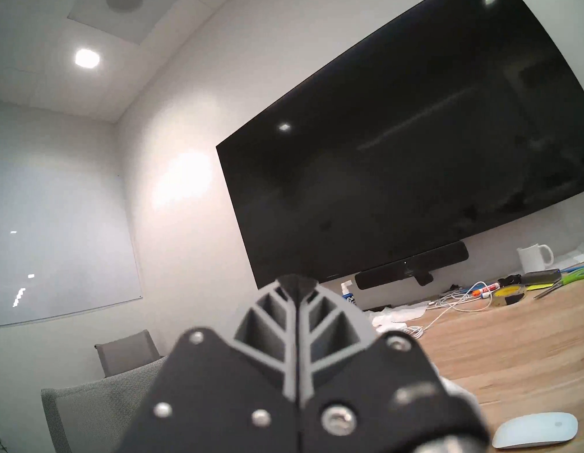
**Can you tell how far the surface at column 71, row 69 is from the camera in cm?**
About 188.8 centimeters.

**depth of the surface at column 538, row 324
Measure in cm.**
The depth is 54.6 centimeters.

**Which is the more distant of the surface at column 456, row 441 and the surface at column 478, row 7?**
The surface at column 478, row 7 lies farther out.

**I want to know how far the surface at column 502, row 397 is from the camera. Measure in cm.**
Somewhere near 38.3 centimeters.

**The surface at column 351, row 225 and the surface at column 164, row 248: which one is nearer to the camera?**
That would be the surface at column 351, row 225.

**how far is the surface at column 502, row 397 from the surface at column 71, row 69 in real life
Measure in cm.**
That's roughly 299.3 centimeters.

